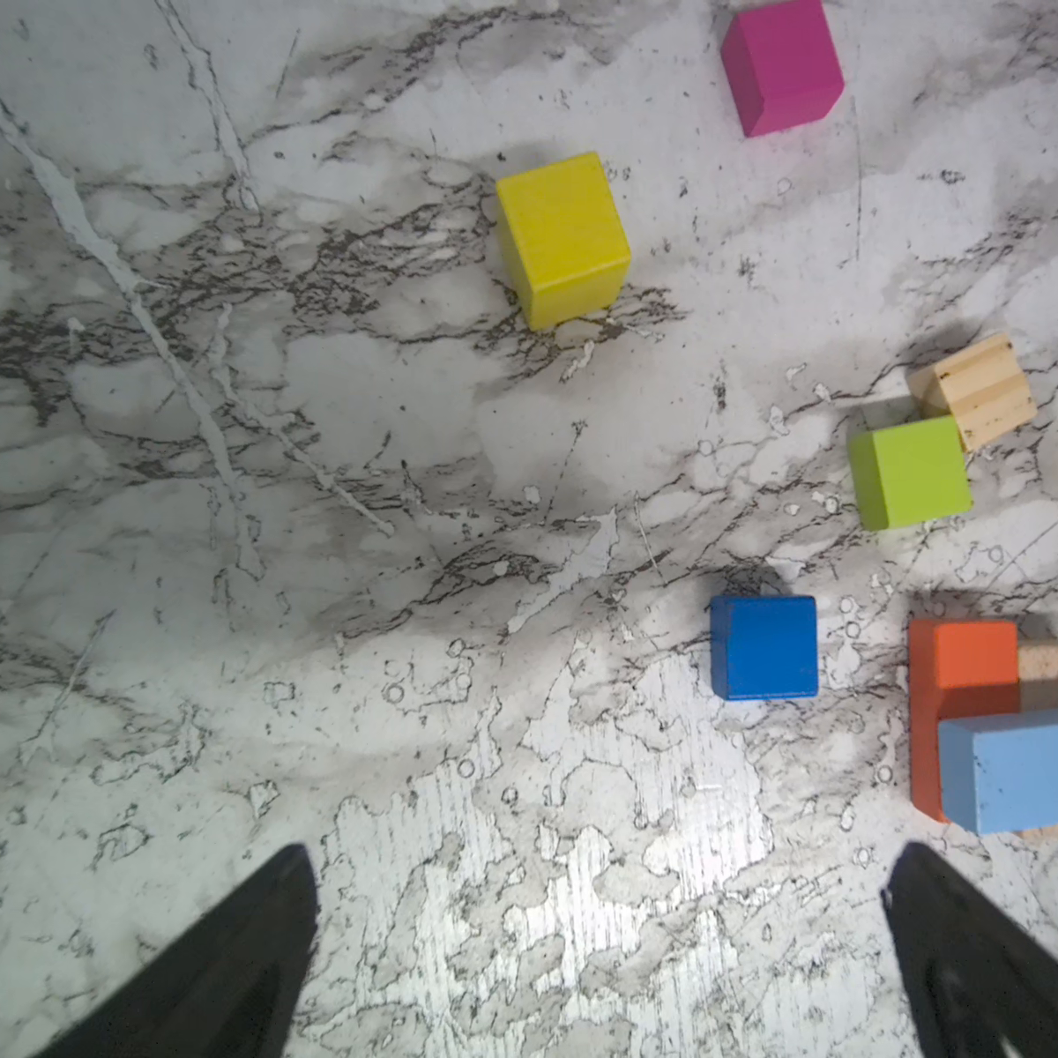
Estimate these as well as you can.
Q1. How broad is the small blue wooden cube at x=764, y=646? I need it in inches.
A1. 1.3 inches

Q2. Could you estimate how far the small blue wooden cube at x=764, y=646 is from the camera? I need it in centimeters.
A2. 18.2 centimeters

